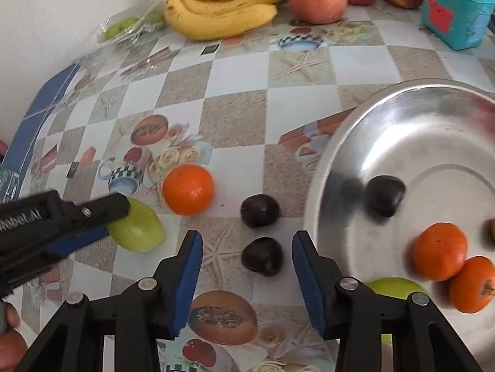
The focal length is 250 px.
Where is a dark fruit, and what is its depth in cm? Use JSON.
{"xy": [262, 256], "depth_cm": 14.7}
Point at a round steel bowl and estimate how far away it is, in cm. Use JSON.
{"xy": [454, 184], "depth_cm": 14.1}
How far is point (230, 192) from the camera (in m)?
0.196
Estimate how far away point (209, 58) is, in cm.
28.0
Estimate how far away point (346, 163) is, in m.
0.156
